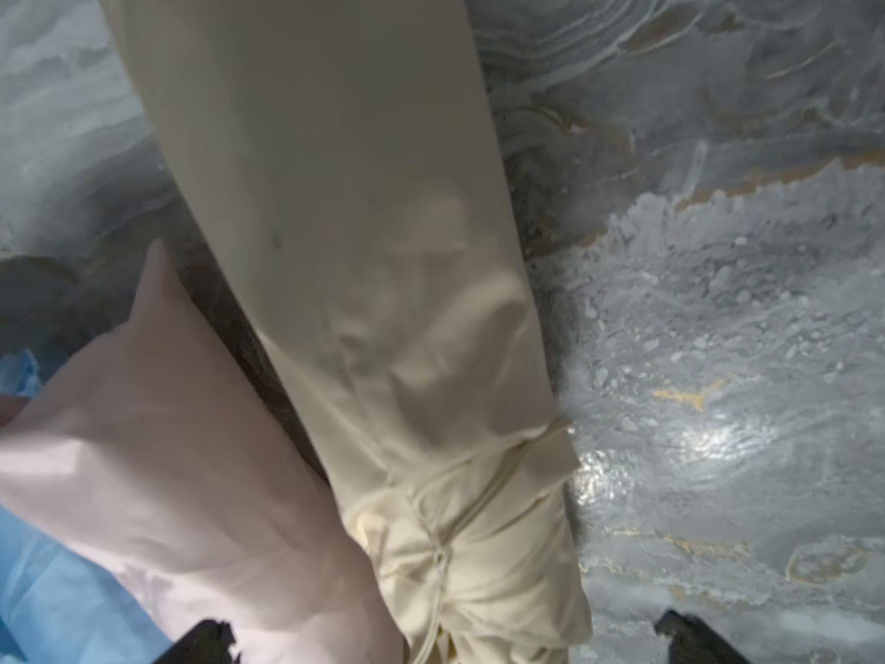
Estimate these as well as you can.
What's the left/right, up/down, in/out move that gets the jaws onto the pink umbrella near (183, 464), in cm? Format: JSON Use signs: + is right and down and forward. Answer: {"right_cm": -7.1, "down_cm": -1.6, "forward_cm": 3.6}
how far forward along the gripper's axis is the smooth cream sleeve near (325, 190) relative to the finger tips
[cm] Format: JSON Answer: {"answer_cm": 1.5}
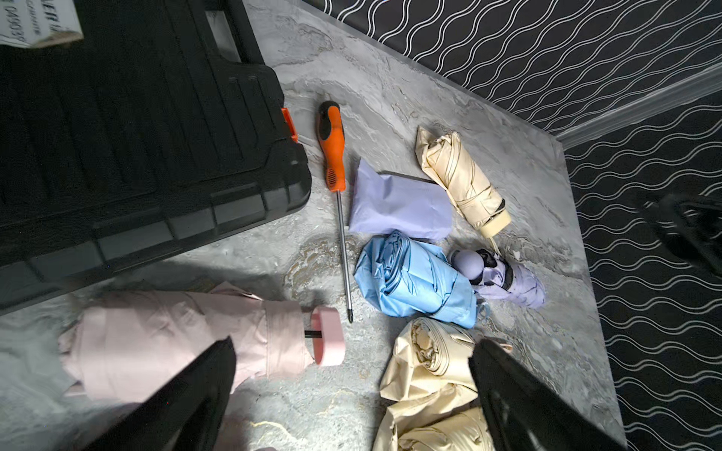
how far forward along the gripper's axis is the pink umbrella near (187, 339) relative to the finger tips
[cm] Format: JSON Answer: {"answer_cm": 5.6}
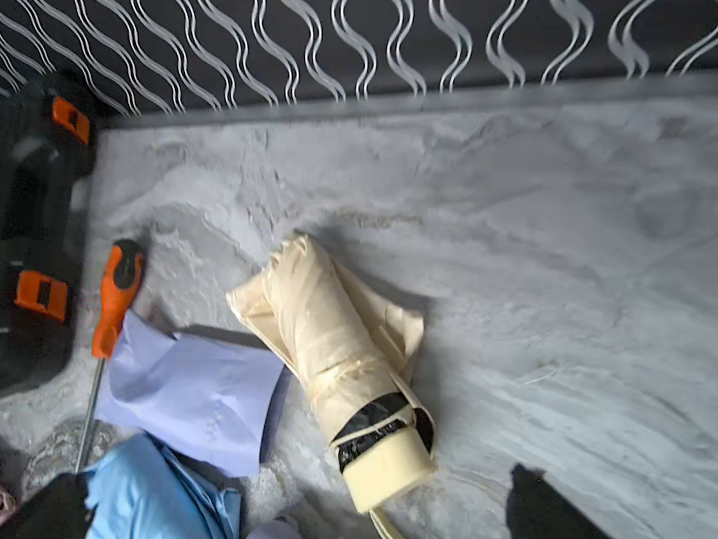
how far forward along the gripper's axis is the cream umbrella near (341, 358) relative to the finger tips
[cm] Format: JSON Answer: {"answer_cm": 14.8}
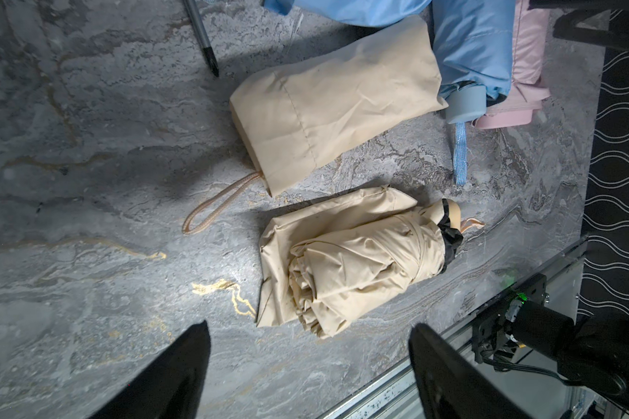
how far forward along the gripper's axis is the cream sleeve near (337, 97) relative to the finger tips
[cm] Format: JSON Answer: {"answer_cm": 10.4}
